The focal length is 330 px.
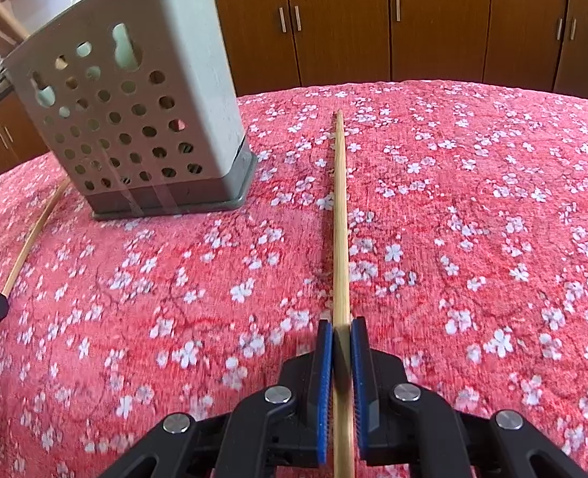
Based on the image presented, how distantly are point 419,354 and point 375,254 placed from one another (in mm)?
53

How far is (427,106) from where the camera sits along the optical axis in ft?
0.792

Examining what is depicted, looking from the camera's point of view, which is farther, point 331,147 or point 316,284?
point 331,147

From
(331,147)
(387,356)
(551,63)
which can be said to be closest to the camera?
(387,356)

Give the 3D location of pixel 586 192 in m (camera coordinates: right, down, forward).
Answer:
(0.189, -0.033, 0.151)

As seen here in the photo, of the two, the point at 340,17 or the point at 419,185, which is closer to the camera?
the point at 419,185

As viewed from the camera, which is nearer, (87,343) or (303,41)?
(87,343)

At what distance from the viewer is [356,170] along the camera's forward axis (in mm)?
196

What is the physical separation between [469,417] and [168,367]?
11.8 cm

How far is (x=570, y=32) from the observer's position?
32.31 inches

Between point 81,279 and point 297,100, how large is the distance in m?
0.223

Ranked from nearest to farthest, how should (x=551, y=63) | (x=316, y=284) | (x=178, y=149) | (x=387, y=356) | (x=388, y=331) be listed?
(x=387, y=356), (x=388, y=331), (x=316, y=284), (x=178, y=149), (x=551, y=63)

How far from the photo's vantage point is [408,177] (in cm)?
18.4

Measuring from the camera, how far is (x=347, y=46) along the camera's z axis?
1.130m

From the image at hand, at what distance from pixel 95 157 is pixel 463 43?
1.376m

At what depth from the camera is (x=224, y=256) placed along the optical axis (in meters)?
0.166

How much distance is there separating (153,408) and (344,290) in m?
0.097

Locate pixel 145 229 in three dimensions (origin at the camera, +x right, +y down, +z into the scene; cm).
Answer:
(-9.4, -0.7, 19.4)

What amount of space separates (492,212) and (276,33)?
1.255 m

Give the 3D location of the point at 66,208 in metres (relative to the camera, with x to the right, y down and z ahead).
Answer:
(-0.203, -0.027, 0.240)

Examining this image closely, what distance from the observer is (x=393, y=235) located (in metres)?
0.156

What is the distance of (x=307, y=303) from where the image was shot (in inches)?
5.50

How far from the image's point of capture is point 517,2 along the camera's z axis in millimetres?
825
